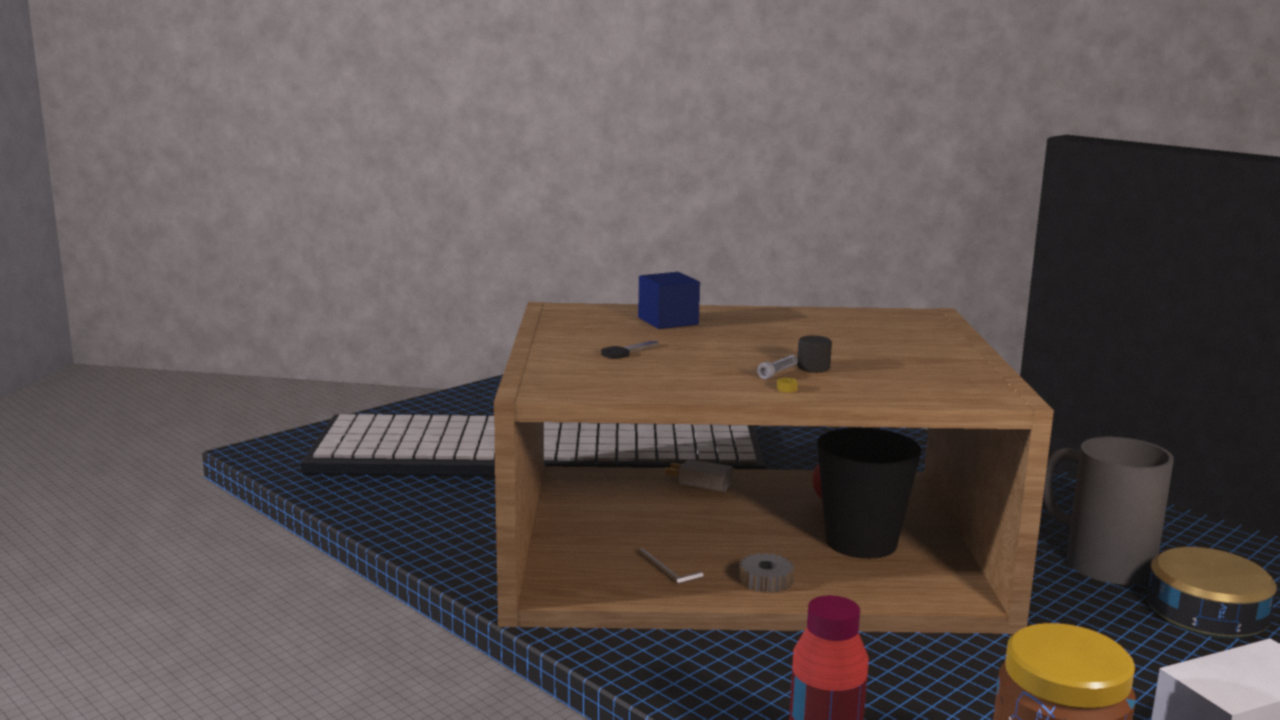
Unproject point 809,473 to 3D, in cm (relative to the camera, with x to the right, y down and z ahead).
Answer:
(15.6, 10.5, 112.7)

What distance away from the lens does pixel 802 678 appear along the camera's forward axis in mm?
704

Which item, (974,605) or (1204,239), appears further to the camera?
(1204,239)

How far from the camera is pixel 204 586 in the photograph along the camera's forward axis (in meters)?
2.617

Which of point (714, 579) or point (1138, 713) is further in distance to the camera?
point (714, 579)

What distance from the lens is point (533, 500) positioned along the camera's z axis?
1012 mm

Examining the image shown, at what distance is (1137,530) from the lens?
0.942 m

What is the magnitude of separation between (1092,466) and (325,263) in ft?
10.535

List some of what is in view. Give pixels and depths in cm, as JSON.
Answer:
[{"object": "block", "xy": [668, 300], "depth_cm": 100.4}, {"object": "gear", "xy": [766, 572], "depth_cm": 90.9}]

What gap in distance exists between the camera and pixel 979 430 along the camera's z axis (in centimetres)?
95.8

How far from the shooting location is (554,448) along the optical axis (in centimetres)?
116.7

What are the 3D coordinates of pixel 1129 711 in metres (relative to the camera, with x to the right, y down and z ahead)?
(0.250, 0.180, 0.624)

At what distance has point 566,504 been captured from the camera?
1.052m

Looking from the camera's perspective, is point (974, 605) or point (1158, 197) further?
point (1158, 197)

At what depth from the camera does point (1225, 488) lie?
2.137m

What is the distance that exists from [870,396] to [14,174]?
3.602 metres

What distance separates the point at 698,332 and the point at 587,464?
8.14 inches

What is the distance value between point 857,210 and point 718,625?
2778 millimetres
